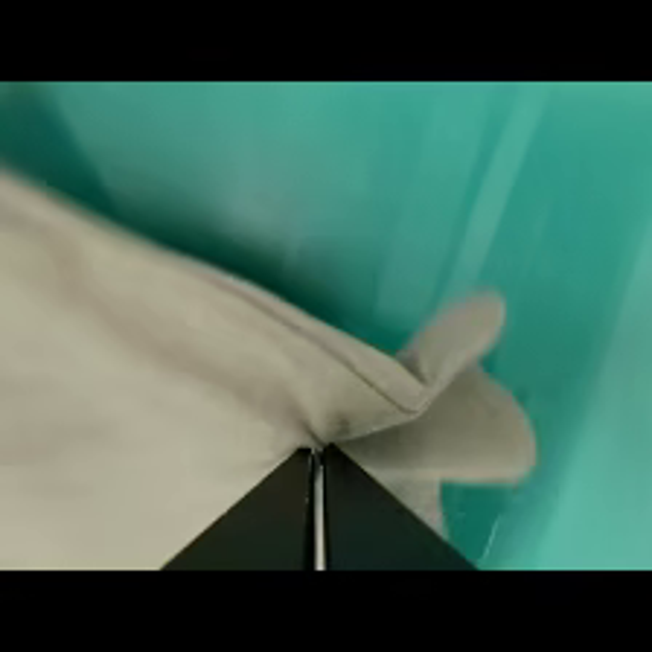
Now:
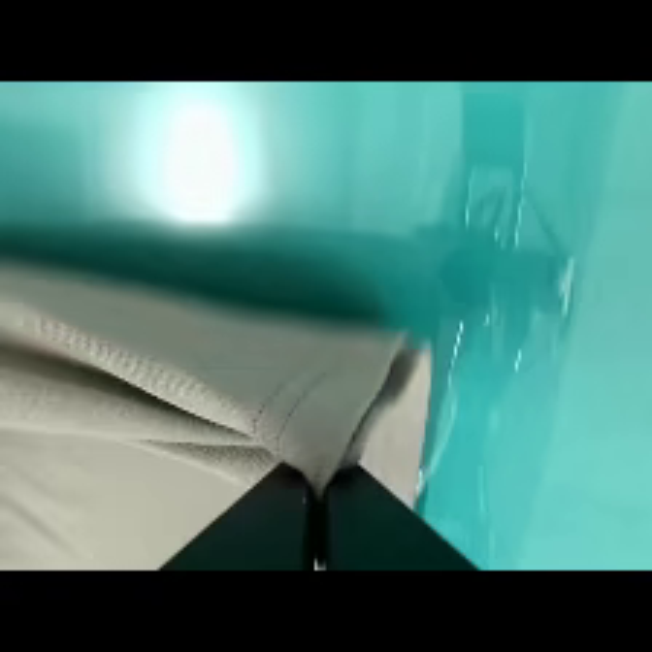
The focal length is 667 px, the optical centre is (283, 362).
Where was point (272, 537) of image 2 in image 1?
on the gripper
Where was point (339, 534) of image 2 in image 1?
on the gripper
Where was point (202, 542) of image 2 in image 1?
on the gripper
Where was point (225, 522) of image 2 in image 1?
on the gripper
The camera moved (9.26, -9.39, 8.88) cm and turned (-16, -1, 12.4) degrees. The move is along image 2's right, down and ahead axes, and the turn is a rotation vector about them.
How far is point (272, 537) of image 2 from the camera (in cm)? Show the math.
Match in image 1: it moves with the camera, so can't triangulate
Estimated depth ≈ 11.5 cm
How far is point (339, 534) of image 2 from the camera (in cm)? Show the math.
Match in image 1: it moves with the camera, so can't triangulate
Estimated depth ≈ 12.1 cm
